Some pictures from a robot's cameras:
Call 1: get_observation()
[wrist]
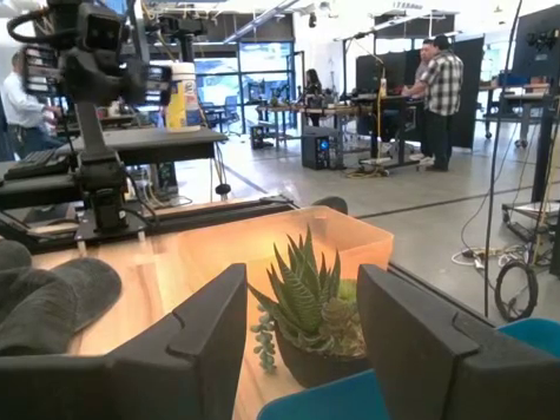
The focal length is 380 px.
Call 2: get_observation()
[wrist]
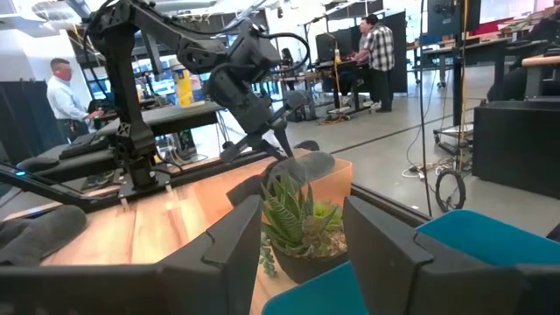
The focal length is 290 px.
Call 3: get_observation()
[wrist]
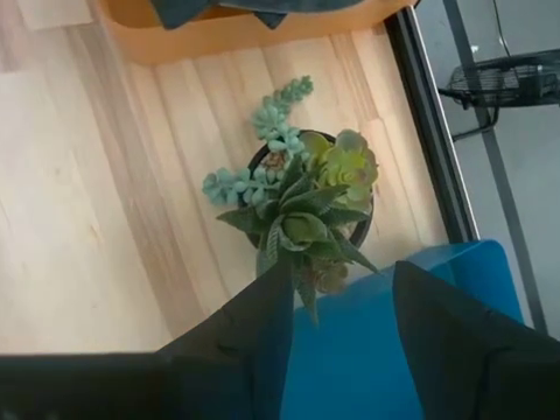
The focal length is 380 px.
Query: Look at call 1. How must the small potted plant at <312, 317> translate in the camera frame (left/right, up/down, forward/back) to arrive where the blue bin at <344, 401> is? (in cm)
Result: 1.6 cm to the right, then 4.5 cm down, then 4.8 cm back
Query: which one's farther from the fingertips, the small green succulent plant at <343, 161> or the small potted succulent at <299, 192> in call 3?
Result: the small green succulent plant
